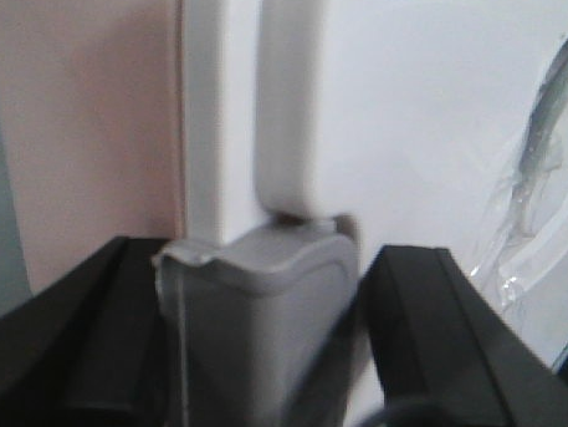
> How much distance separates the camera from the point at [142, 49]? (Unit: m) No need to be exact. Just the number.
0.09
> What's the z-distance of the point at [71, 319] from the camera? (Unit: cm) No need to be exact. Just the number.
8
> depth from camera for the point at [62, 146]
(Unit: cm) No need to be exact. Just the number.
11
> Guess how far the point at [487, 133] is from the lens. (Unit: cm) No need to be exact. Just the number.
16
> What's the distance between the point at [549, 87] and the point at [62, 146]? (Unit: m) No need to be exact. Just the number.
0.14
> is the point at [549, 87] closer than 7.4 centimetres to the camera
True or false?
false
